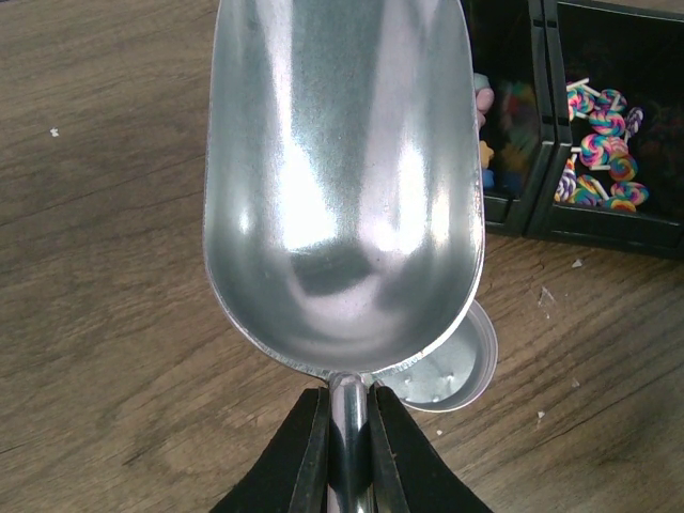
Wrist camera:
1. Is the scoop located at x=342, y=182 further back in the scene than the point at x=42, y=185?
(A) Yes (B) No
B
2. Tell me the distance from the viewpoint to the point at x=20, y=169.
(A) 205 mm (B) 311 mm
B
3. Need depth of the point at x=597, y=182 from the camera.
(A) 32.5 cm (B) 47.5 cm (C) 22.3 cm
A
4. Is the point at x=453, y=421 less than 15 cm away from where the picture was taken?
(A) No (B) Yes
A
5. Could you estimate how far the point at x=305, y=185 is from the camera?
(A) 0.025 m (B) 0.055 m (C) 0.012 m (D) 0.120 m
D
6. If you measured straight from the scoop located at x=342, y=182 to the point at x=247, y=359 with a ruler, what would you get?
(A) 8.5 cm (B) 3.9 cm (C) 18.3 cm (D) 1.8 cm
C
